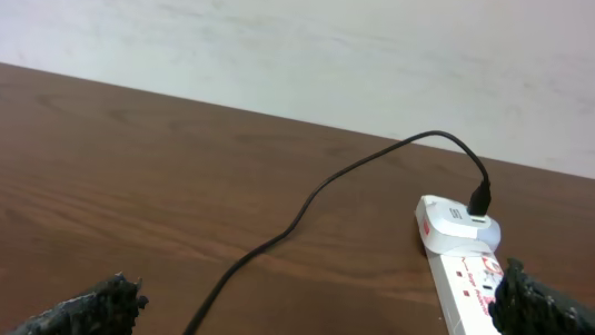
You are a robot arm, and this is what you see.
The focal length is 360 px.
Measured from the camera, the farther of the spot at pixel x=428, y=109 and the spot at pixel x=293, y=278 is the spot at pixel x=428, y=109.
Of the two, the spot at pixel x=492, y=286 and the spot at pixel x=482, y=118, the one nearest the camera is the spot at pixel x=492, y=286.
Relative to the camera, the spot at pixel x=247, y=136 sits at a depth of 0.534m.
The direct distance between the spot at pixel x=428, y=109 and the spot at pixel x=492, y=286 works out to 0.355m.
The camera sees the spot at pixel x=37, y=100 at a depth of 0.560m.
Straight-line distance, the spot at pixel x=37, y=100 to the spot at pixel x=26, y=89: 0.051m.
